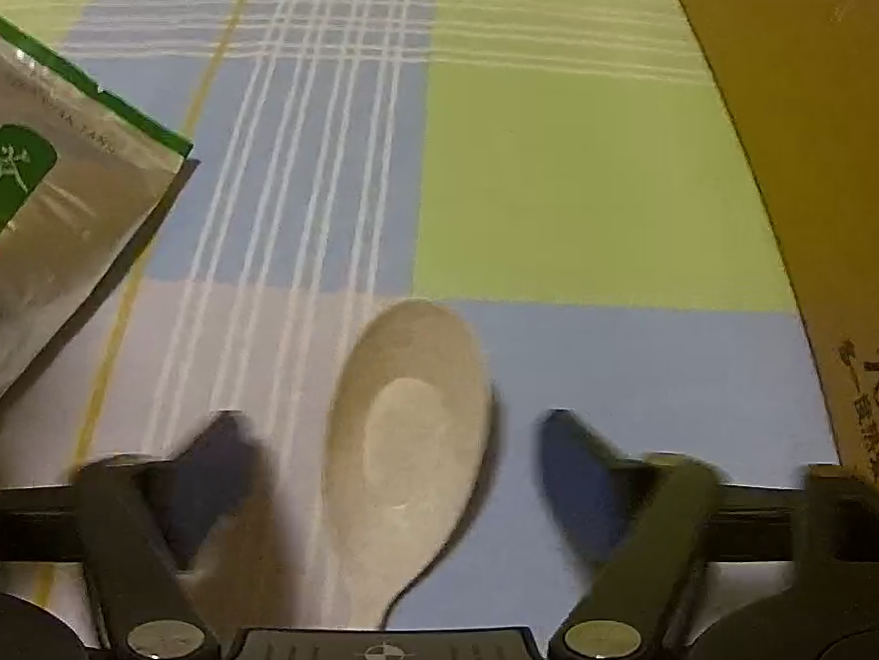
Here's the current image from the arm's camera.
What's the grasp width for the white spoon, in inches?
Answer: 1.2 inches
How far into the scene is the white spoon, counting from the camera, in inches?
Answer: 5.6 inches
